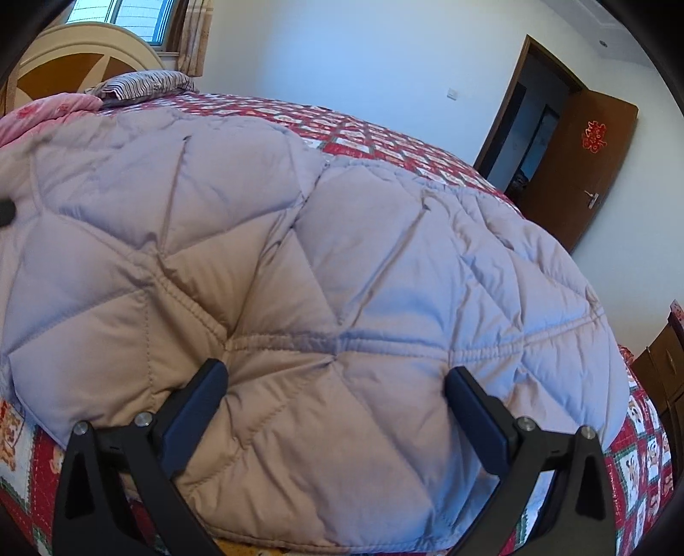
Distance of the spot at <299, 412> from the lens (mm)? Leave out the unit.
87
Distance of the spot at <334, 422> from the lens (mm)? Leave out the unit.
83
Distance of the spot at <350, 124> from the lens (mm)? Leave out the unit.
805
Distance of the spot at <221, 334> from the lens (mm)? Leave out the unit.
113
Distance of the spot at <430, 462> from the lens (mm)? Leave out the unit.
75
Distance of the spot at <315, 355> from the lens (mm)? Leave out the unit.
99
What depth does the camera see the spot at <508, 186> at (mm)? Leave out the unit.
3372
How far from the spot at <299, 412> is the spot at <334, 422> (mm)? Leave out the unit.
13
